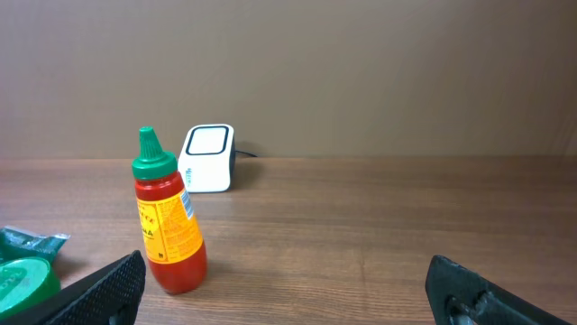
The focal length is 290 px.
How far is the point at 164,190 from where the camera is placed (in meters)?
0.273

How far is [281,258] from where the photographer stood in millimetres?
366

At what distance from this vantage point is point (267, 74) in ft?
1.890

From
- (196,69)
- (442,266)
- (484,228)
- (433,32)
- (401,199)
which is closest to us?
(442,266)

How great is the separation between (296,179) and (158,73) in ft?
1.157

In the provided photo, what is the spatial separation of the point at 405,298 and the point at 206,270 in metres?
0.220

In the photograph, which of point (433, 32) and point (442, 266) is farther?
point (433, 32)

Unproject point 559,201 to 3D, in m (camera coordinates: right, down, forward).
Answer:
(0.428, 0.063, 0.453)

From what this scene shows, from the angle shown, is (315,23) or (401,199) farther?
(315,23)

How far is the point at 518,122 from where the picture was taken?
22.69 inches

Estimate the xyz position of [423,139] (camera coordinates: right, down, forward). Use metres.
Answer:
(0.287, -0.046, 0.608)

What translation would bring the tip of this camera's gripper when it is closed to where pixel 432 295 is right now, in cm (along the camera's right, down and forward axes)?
(4.6, 0.7, -0.3)

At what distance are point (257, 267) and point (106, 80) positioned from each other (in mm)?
519

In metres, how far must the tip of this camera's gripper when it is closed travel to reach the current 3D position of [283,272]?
0.268

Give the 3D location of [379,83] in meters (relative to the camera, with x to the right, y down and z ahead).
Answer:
(0.181, -0.151, 0.566)

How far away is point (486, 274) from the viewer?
32.8cm

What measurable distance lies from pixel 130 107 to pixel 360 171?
1.652 ft

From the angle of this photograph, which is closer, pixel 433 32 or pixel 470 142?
pixel 433 32

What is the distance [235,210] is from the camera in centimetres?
46.5

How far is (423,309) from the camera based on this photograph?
29.2 centimetres

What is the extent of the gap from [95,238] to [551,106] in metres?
0.826

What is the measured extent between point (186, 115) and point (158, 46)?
0.468ft

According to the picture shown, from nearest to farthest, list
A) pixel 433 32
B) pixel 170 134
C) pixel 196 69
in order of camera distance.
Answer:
pixel 433 32 < pixel 196 69 < pixel 170 134

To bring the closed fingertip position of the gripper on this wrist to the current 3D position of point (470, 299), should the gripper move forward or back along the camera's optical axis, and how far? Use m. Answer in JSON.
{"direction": "back", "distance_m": 0.021}

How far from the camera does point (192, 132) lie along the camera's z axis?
561 mm

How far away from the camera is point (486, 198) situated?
468mm

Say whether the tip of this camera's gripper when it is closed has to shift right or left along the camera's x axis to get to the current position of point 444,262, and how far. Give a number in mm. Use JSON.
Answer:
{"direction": "right", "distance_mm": 47}
